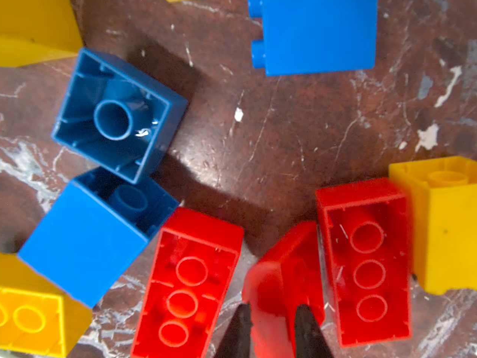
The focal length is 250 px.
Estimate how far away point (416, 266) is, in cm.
9.8
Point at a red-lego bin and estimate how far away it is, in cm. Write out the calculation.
Location: (200, 241)
Opposite edges: (148, 280), (222, 302)
Span in the image = √((222 − 148)² + (302 − 280)²) = 77 px
Real span ≈ 3.1 cm
Depth = focal length × real span / span in the image = 250 × 3.1 / 77 = 10.1 cm
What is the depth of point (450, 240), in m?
0.088
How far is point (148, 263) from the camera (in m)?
0.128
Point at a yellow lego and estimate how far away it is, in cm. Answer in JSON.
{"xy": [468, 199], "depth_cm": 8.4}
